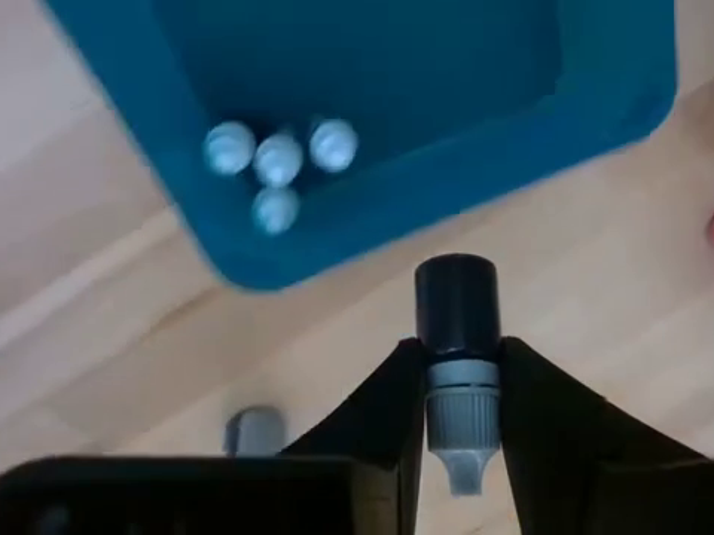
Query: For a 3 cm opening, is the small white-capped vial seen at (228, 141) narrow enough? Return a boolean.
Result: True
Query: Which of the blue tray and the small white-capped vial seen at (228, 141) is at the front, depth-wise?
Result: The small white-capped vial.
